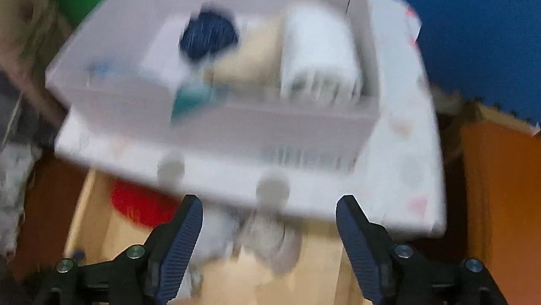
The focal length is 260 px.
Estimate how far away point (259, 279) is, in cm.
30.8
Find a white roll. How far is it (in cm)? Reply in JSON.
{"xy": [320, 61], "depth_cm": 16.5}
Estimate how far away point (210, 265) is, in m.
0.319
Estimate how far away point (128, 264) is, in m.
0.067
